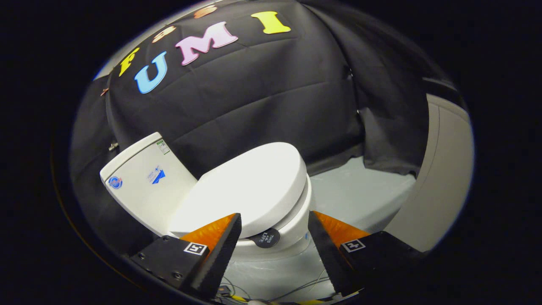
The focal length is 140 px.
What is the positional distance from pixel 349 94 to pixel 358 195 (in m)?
0.68

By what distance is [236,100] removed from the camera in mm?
651

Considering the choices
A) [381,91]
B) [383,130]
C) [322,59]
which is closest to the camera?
[381,91]

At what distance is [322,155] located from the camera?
858 millimetres

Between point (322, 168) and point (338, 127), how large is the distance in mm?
326

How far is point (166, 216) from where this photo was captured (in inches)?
11.70

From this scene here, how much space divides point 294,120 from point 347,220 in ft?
2.14

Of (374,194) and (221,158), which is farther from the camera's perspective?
(221,158)

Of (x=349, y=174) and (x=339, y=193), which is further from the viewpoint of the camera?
(x=349, y=174)

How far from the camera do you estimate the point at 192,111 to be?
640mm

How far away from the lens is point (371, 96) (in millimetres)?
582

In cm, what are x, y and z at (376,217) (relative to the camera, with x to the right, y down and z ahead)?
(48.4, 32.2, 46.9)

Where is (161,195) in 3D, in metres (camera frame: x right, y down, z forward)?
(-0.374, 0.141, 0.331)

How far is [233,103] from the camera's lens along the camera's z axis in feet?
2.15

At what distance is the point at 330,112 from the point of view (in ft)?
2.40

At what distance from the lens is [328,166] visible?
34.58 inches

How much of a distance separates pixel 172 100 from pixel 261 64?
55.8cm

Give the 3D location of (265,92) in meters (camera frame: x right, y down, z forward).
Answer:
(-0.049, -0.392, 0.649)

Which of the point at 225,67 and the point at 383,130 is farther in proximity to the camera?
the point at 383,130

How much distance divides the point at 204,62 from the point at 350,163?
3.900 ft

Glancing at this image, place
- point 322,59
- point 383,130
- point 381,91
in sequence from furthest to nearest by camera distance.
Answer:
point 383,130 > point 322,59 > point 381,91

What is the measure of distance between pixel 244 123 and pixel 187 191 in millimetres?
483

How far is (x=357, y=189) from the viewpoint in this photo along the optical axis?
0.66 m
